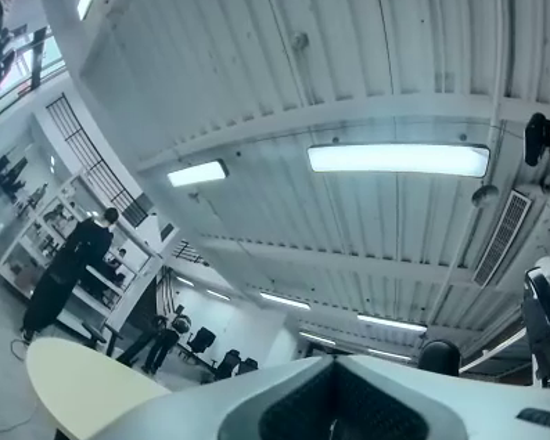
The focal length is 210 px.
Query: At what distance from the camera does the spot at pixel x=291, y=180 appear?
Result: 2257 mm.
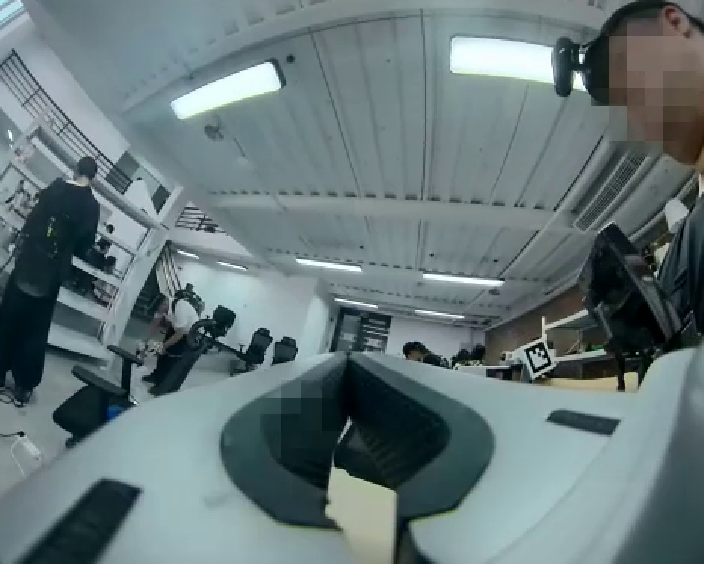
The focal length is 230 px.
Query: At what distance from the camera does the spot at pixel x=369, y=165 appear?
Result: 1997 mm.
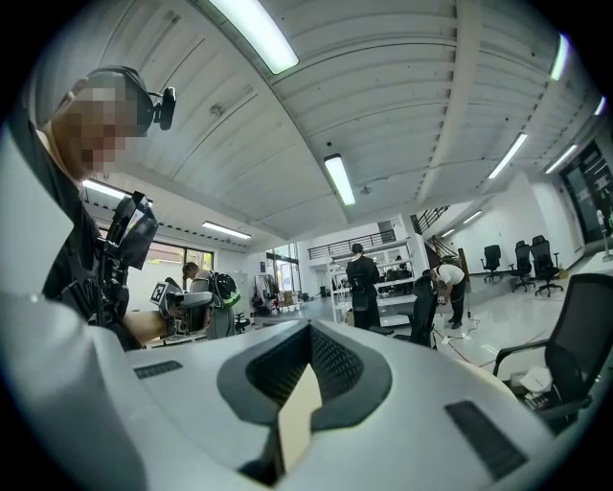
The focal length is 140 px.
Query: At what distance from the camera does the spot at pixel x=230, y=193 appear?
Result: 2146 mm.
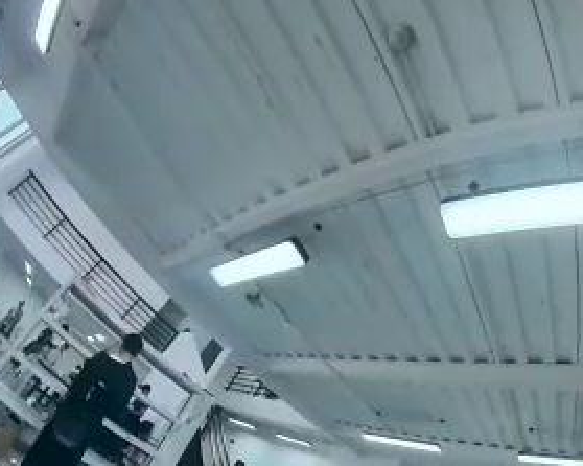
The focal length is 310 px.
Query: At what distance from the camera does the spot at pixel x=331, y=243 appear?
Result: 2379 mm.
